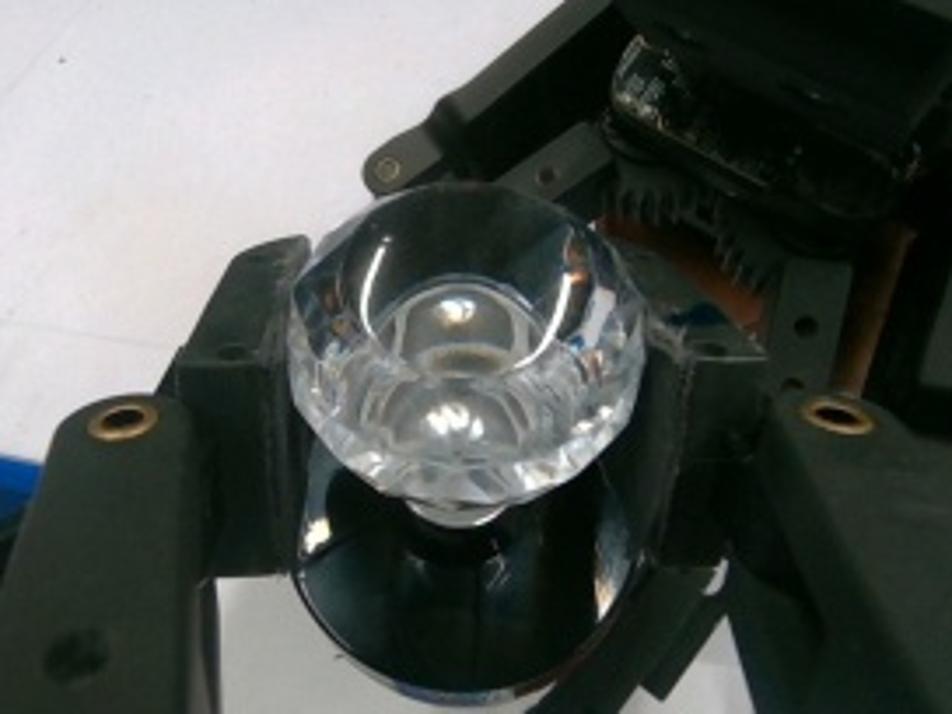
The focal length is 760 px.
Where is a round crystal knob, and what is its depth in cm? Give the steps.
Position in the image: (467, 320)
Edge pixels: (344, 463), (582, 226)
Size in pixels = √((582 - 344)² + (463 - 226)²) = 336 px
Actual size ≈ 3.7 cm
Depth = focal length × actual size / size in pixels = 760 × 3.7 / 336 = 8.4 cm
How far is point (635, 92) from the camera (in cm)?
12.6
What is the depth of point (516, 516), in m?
0.095
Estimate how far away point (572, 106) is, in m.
0.143
